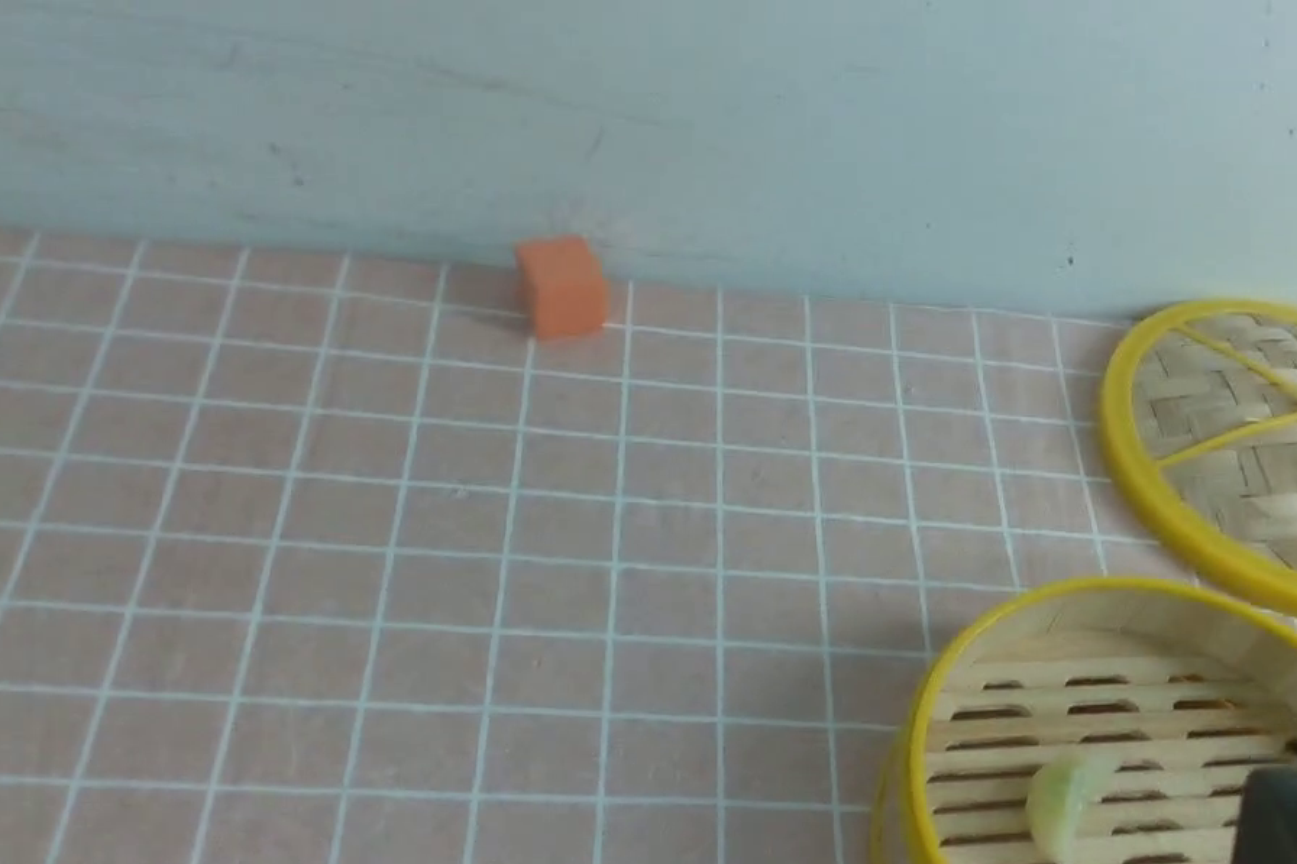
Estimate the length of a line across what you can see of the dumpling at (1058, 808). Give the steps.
True span: about 4.1 cm
Edges: (1041, 851), (1081, 754)
Span in pixels = sqrt((1081 - 1041)^2 + (851 - 754)^2) = 105 px
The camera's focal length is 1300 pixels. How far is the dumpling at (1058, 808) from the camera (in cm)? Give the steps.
Depth = focal length * true span / span in pixels = 1300 * 4.1 / 105 = 50.8 cm
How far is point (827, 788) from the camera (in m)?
0.547
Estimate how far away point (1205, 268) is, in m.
0.746
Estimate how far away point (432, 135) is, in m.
0.636
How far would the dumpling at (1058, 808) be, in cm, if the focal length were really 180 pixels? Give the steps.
Depth = focal length * true span / span in pixels = 180 * 4.1 / 105 = 7.0 cm
